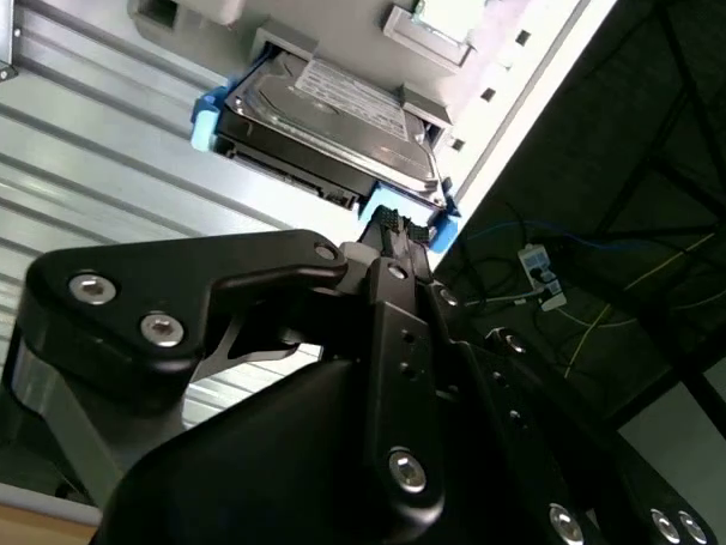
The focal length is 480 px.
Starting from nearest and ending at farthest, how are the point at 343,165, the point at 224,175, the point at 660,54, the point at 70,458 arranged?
the point at 70,458 < the point at 343,165 < the point at 224,175 < the point at 660,54

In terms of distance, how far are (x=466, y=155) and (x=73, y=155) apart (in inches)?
11.52

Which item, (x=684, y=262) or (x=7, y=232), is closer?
(x=7, y=232)

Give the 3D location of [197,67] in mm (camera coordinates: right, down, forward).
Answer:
(-111, -138, 319)

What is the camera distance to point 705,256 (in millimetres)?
1299

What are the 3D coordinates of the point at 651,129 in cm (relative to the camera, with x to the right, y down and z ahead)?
(70.0, -34.7, 113.4)

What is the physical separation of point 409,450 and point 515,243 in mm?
1325

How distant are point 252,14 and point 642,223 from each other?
126.4cm

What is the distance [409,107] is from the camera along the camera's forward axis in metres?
0.28

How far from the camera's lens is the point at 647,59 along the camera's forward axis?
1.05m

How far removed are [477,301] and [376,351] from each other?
54.73 inches

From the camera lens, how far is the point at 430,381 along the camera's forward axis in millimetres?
85

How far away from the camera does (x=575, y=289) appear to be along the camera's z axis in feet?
4.53

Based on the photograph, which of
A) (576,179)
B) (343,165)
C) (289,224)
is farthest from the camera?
(576,179)

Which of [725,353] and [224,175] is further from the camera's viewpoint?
[725,353]

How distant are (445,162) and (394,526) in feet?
1.05

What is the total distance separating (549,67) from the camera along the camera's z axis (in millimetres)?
313

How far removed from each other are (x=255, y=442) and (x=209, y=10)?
0.537 ft

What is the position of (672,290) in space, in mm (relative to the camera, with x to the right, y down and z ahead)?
(907, 53, 1363)

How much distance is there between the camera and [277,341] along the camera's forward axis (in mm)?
106

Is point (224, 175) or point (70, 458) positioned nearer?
point (70, 458)

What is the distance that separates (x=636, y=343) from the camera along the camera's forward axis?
4.867 ft

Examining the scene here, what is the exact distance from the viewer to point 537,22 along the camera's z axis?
0.978 ft
